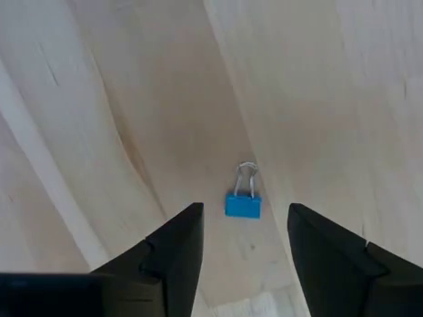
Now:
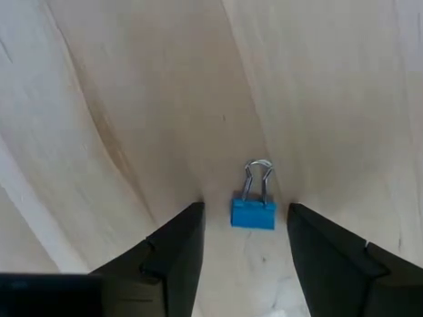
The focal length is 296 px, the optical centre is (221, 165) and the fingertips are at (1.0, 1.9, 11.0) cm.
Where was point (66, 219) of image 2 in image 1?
[94, 214]
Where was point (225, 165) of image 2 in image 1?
[220, 166]
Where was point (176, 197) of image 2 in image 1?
[182, 192]
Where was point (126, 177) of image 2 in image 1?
[142, 176]
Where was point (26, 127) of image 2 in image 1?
[68, 139]
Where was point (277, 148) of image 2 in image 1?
[261, 152]
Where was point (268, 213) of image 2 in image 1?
[255, 205]
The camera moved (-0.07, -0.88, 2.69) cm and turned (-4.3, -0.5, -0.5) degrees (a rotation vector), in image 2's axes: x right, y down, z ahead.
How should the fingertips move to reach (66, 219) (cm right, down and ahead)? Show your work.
In image 1: (94, 214)
Lens distortion: small
Corrected for the turn = (94, 214) rotated by (4.3, 0.5, 0.5) degrees = (98, 190)
Parallax in x = 98 - 66 = 32 px
Pixels from centre = 98 - 221 = -123 px
Depth = (focal length * move right - pixels from centre * move ahead) / parallax = (296 * (-0.07) - (-123) * 2.69) / 32 = (-20.72 - (-330.87)) / 32 = 310.15 / 32 = 9.7 cm
Right of the camera = (x - centre x) * depth / focal length = (66 - 221) * 9.7 / 296 = -5.1 cm
Down from the camera = (y - centre y) * depth / focal length = (219 - 165) * 9.7 / 296 = 1.8 cm
Offset = (right, down, depth) - fingertips = (-5.1, 1.8, 9.7) - (1.0, 1.9, 11.0) = (-6.1, -0.1, -1.3) cm
Would closing now pinch that exact spot? no
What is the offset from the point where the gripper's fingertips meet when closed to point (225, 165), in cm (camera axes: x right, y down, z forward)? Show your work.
In image 1: (220, 166)
Lens distortion: small
Corrected for the turn = (220, 166) rotated by (4.3, 0.5, 0.5) degrees = (223, 144)
Parallax in y = 144 - 165 = -21 px
Pixels from centre = 144 - 165 = -21 px
Depth = (focal length * move down - pixels from centre * move ahead) / parallax = (296 * (-0.88) - (-21) * 2.69) / (-21) = (-260.48 - (-56.49)) / (-21) = -203.99 / (-21) = 9.7 cm
Right of the camera = (x - centre x) * depth / focal length = (225 - 221) * 9.7 / 296 = 0.1 cm
Down from the camera = (y - centre y) * depth / focal length = (165 - 165) * 9.7 / 296 = 0.0 cm
Offset = (right, down, depth) - fingertips = (0.1, 0.0, 9.7) - (1.0, 1.9, 11.0) = (-0.9, -1.9, -1.3) cm
Would closing now pinch that exact spot? no
